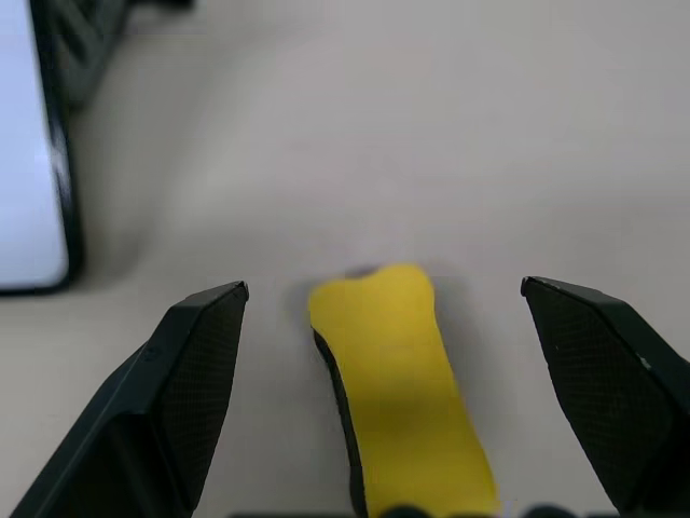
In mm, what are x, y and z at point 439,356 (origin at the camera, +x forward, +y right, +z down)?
(124, 29, 29)

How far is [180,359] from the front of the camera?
2.55 inches

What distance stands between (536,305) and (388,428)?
5.0 centimetres

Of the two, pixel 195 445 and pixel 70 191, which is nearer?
pixel 195 445

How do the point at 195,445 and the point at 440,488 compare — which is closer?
the point at 195,445

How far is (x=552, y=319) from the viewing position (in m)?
0.09

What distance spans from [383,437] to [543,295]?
2.18 inches

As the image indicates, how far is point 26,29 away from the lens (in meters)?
0.12

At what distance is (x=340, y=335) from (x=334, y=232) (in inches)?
1.82

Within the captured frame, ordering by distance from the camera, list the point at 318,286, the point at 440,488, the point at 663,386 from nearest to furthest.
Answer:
the point at 663,386 < the point at 440,488 < the point at 318,286

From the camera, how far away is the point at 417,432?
0.11 m

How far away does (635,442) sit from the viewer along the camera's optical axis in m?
0.07

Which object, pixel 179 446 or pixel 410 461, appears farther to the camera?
pixel 410 461

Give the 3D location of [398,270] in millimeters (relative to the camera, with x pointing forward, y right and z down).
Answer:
(138, 19, 4)

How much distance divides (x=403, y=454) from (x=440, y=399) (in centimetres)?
1.8

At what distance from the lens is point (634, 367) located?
2.56 inches

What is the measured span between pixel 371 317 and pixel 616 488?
7.4 centimetres

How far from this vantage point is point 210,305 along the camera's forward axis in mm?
80

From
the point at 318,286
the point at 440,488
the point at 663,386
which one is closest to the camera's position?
the point at 663,386

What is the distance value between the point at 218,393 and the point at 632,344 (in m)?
0.07

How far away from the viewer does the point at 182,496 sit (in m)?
0.07

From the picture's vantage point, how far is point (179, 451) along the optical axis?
64 mm

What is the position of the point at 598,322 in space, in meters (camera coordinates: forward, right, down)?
(0.073, 0.045, 0.011)
